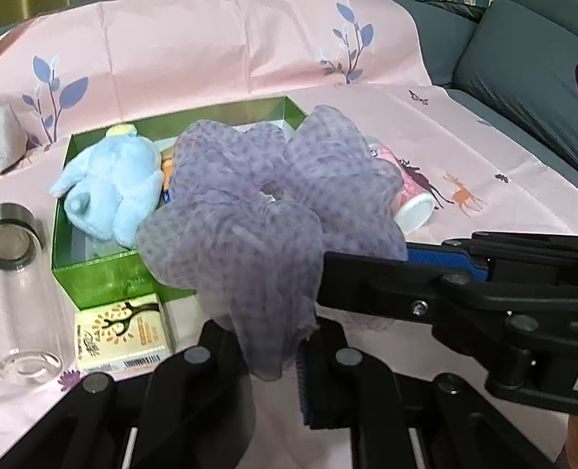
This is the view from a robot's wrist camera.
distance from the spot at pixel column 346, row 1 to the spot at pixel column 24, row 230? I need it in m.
0.693
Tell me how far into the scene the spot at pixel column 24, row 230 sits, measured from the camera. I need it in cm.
23.9
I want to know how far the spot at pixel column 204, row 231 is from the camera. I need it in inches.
3.7
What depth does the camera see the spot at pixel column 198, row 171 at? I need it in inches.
4.2
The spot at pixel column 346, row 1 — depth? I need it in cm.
56.2
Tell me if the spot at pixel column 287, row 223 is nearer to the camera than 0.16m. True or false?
true
